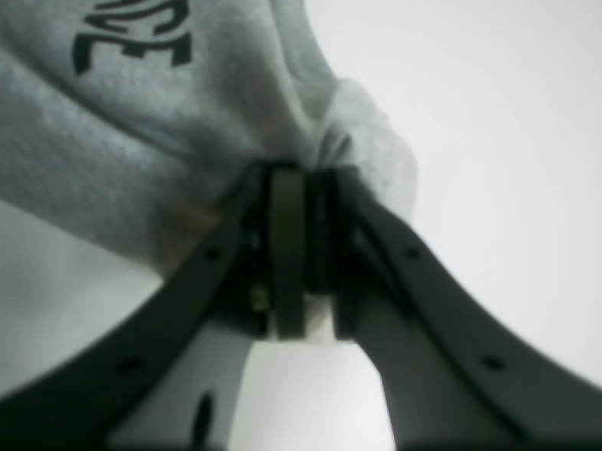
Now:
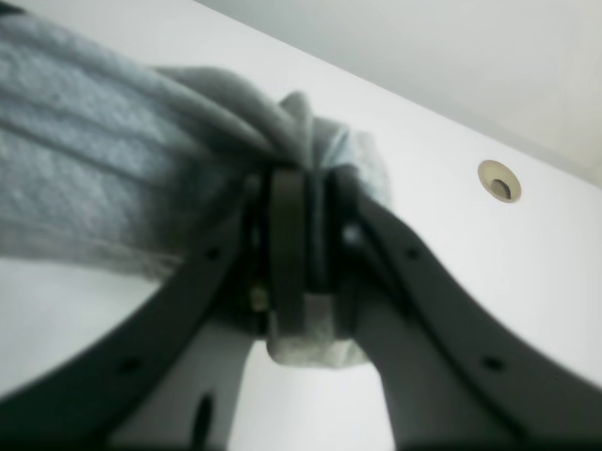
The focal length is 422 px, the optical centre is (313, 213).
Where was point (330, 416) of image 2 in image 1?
[453, 230]
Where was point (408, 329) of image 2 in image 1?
on the gripper
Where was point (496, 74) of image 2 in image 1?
out of view
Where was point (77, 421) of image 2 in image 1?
on the gripper
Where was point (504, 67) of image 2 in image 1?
out of view
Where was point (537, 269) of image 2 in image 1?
out of view
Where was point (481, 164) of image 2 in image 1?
out of view
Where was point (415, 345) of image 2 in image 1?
on the gripper
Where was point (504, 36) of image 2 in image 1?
out of view
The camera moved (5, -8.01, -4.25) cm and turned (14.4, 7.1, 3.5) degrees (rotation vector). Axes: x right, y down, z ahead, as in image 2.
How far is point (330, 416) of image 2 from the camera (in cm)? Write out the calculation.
In image 1: (453, 230)
Lens distortion: small
Corrected for the turn = (453, 230) rotated by (-14.4, -7.1, -3.5) degrees = (405, 330)
Parallax in y = 330 - 416 = -86 px
Pixels from centre = 330 - 213 = 117 px
Depth = (focal length * move down - pixels from centre * move ahead) / parallax = (422 * (-8.01) - 117 * (-4.25)) / (-86) = (-3380.22 - (-497.25)) / (-86) = -2882.97 / (-86) = 33.5 cm
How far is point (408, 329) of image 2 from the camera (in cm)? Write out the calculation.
In image 1: it moves with the camera, so can't triangulate
Depth ≈ 7.2 cm
